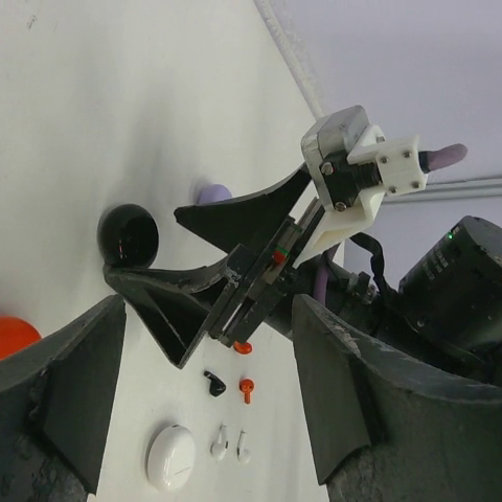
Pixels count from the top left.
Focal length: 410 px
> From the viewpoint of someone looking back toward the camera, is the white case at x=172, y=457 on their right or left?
Right
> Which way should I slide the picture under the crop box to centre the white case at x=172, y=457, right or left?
Right
